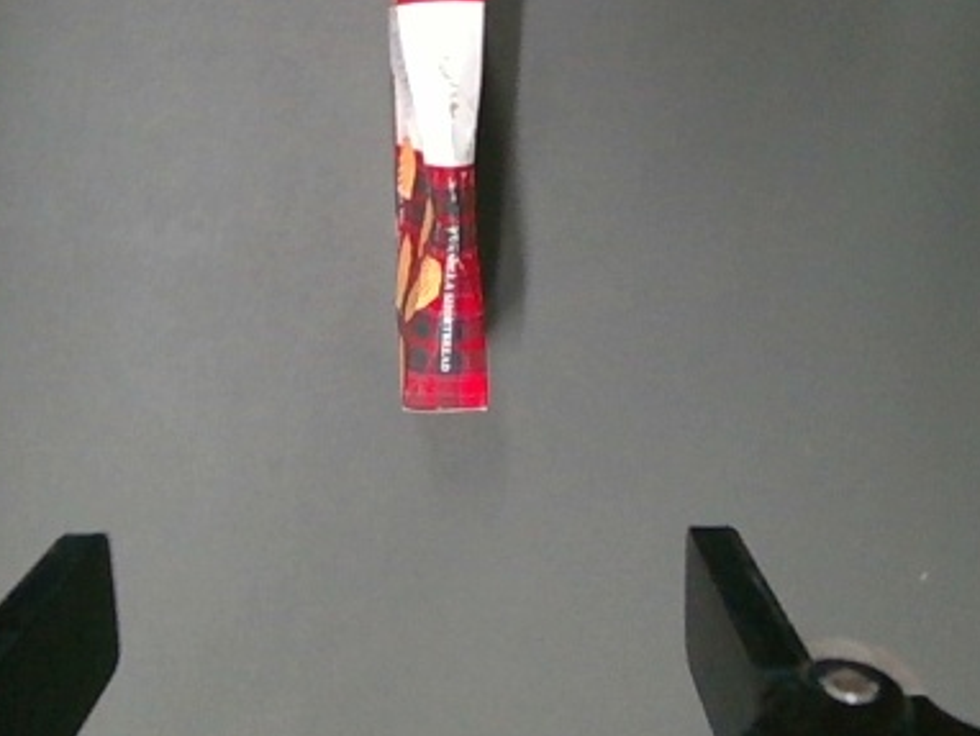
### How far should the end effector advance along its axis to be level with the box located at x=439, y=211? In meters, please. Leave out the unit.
0.289

